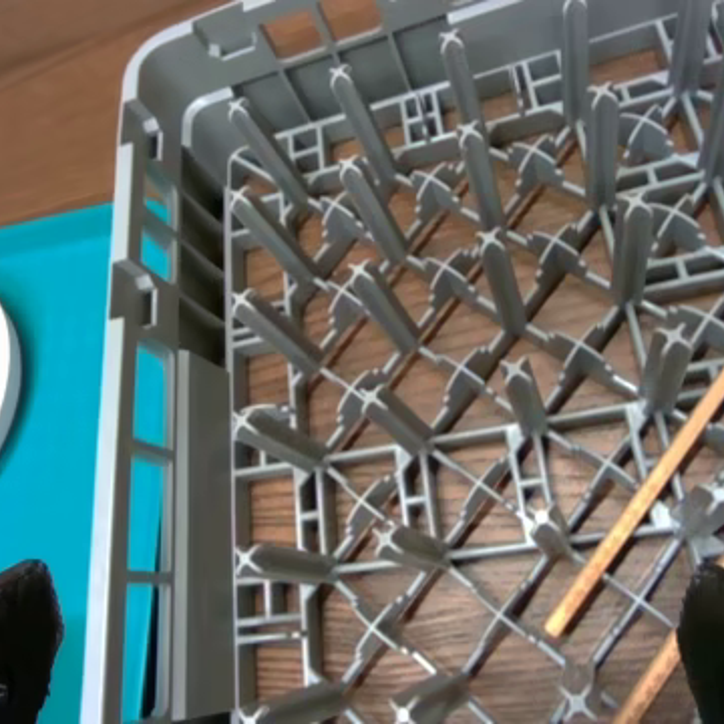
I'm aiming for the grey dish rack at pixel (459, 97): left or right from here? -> Right.
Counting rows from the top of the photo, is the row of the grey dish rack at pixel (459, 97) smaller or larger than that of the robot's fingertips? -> Smaller.
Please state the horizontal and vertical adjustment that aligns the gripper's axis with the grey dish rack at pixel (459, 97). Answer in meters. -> Right by 0.045 meters / up by 0.055 meters.
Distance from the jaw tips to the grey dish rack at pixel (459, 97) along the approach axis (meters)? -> About 0.279 meters.
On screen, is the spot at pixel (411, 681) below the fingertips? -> Yes.
